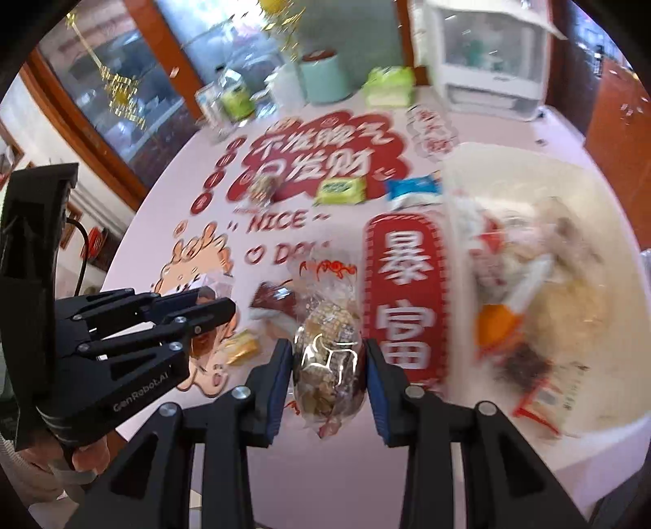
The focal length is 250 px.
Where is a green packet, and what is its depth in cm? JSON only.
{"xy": [333, 190], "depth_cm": 32.5}
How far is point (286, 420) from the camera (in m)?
0.223
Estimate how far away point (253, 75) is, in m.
0.503
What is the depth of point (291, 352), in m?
0.111
